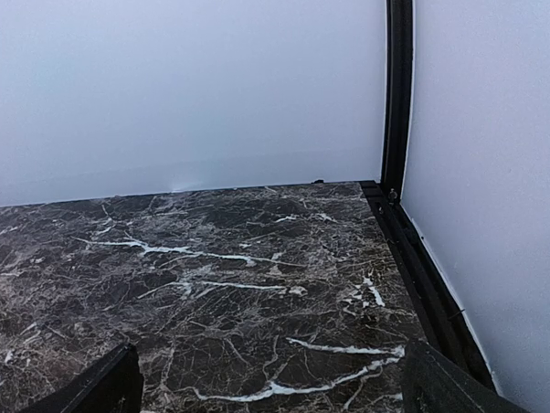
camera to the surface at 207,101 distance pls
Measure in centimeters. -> about 44.4 cm
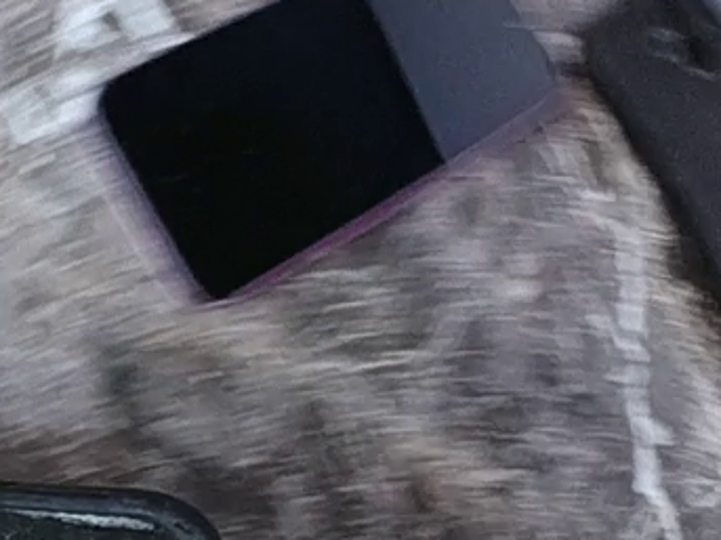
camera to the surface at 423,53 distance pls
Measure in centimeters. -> about 22.4 cm
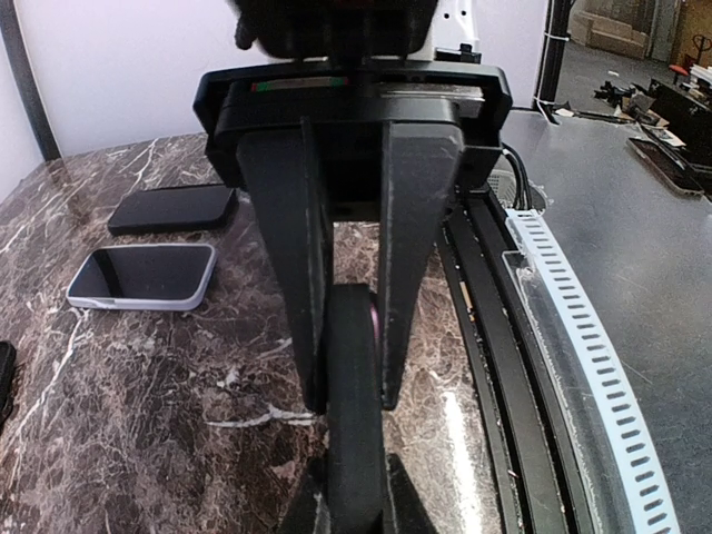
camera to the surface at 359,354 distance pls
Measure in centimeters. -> about 8.9 cm
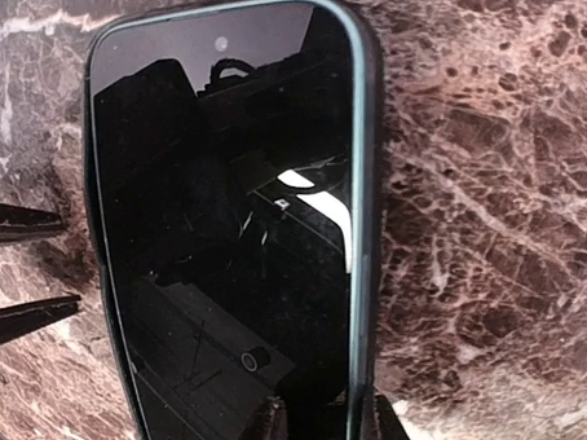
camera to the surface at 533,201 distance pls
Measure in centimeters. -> about 8.4 cm
